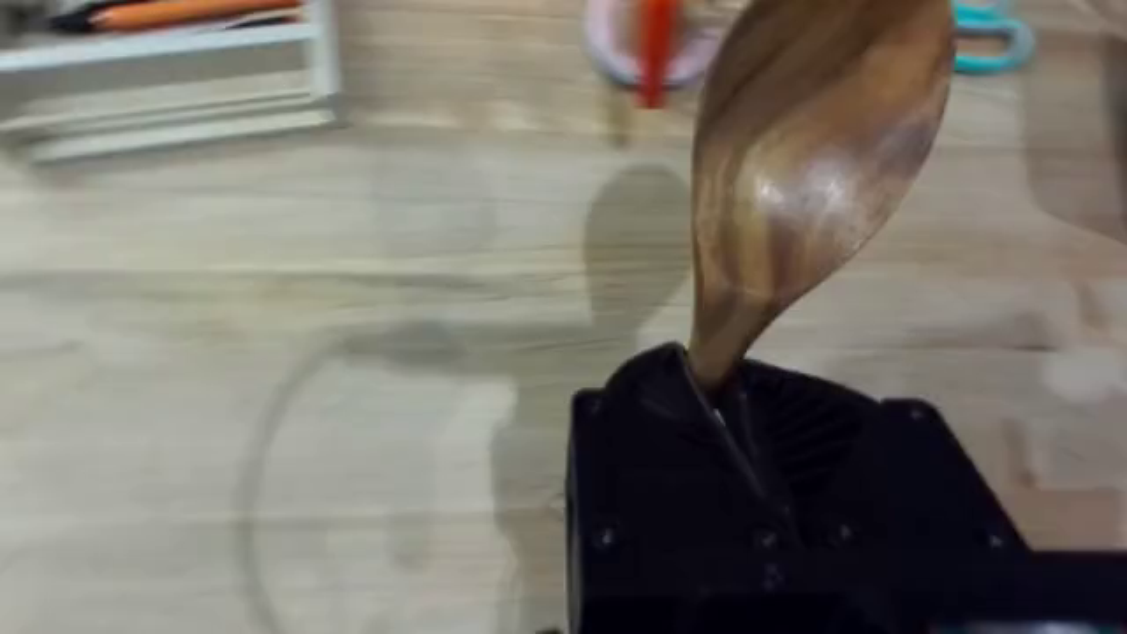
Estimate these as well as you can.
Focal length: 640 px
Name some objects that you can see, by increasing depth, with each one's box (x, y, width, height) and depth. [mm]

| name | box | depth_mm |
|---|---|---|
| pink tape roll | [585, 0, 137, 88] | 408 |
| teal scissors | [953, 0, 82, 74] | 443 |

